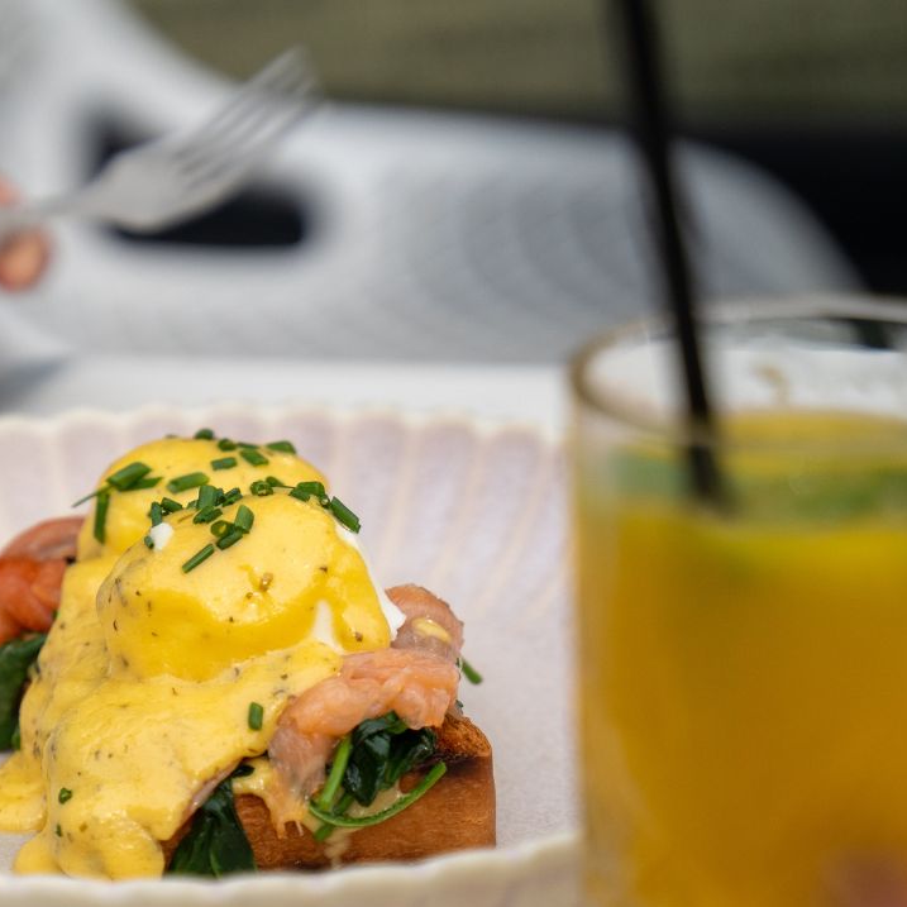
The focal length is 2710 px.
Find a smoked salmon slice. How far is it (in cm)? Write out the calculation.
Position in the image: (368, 696)
Edges: (272, 802), (456, 616)
Span in pixels = √((456 − 272)² + (802 − 616)²) = 262 px
Physical span ≈ 4.7 cm
Depth = focal length × physical span ÷ span in pixels = 2710 × 4.7 ÷ 262 = 48.6 cm
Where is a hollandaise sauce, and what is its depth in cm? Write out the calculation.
Position in the image: (176, 650)
Edges: (25, 872), (304, 462)
Span in pixels = √((304 − 25)² + (872 − 462)²) = 496 px
Physical span ≈ 9.1 cm
Depth = focal length × physical span ÷ span in pixels = 2710 × 9.1 ÷ 496 = 49.7 cm
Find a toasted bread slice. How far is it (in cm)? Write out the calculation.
Position in the image: (401, 832)
Edges: (168, 857), (493, 786)
Span in pixels = √((493 − 168)² + (857 − 786)²) = 333 px
Physical span ≈ 6.0 cm
Depth = focal length × physical span ÷ span in pixels = 2710 × 6.0 ÷ 333 = 48.8 cm
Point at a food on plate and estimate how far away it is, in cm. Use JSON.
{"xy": [214, 679], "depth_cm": 50.0}
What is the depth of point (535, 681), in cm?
56.2
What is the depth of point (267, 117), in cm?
72.2
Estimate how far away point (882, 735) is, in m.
0.35
